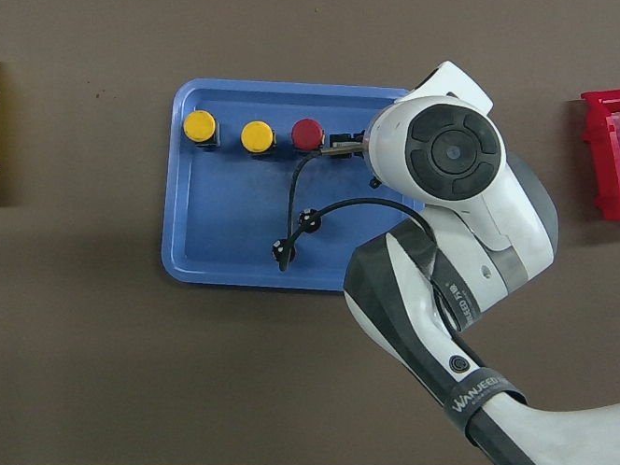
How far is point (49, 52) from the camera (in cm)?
87.4
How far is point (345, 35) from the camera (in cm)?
87.8
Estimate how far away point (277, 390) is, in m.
0.818
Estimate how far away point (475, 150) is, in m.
0.454
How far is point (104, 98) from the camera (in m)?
0.871
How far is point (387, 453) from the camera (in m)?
0.813
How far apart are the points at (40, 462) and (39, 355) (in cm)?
13.4
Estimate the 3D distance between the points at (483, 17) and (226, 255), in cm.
47.6
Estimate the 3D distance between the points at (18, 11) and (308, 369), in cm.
62.1
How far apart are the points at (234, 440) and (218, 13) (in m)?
0.563
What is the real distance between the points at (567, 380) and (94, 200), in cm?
65.7
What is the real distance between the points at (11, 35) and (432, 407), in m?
0.748
